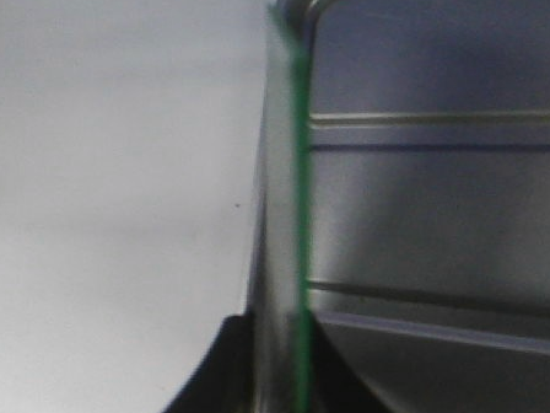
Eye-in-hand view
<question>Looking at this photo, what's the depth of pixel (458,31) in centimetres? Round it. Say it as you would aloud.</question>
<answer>Sixteen centimetres.</answer>
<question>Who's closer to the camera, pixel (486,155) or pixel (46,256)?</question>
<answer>Pixel (486,155).</answer>
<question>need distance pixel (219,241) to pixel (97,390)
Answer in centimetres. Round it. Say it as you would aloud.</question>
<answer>Six centimetres.</answer>
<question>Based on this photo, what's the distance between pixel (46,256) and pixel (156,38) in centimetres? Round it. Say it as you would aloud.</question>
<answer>Eight centimetres.</answer>
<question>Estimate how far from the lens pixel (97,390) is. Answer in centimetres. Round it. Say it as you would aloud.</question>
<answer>Eighteen centimetres.</answer>
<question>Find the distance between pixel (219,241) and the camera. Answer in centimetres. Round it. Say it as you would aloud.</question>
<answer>Eighteen centimetres.</answer>
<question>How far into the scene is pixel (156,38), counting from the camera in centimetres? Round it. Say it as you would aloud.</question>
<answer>Twenty centimetres.</answer>
